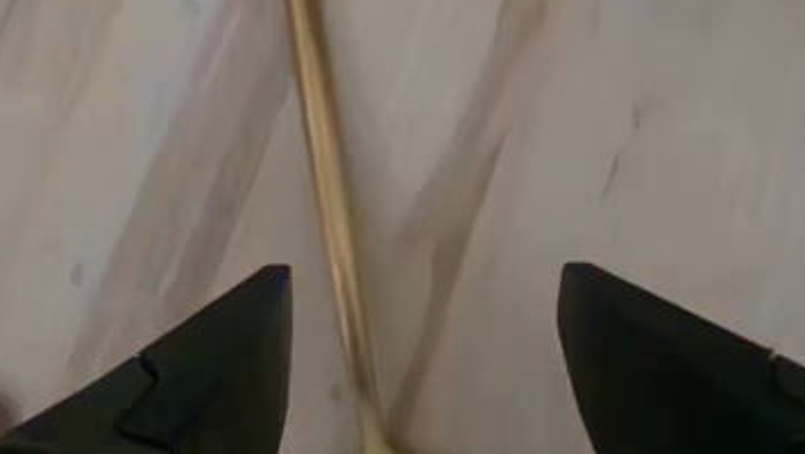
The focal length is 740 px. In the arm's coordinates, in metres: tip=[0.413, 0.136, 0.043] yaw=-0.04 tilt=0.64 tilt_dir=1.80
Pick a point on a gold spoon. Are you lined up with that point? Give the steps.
Gold spoon: at (311, 116)
Spot straight below the gripper: (448, 312)
Offset right in the image ≈ -0.028 m
Offset up in the image ≈ 0.040 m
Image right, in the arm's axes = (cos(yaw), sin(yaw)) = (cos(-0.04), sin(-0.04)) = (0.999, -0.040)
Image up, in the arm's axes = (-sin(yaw), cos(yaw)) = (0.040, 0.999)
Move = offset right × image right + offset up × image up = -0.028 × (0.999, -0.040) + 0.040 × (0.040, 0.999) = (-0.026, 0.041) m
New position = tip + move = (0.413, 0.136) + (-0.026, 0.041) = (0.387, 0.177) m
Length of the move = √((-0.026)² + 0.041²) = 0.049 m
Lined up (within 0.02 m)? 0.049 ≥ 0.02, so no
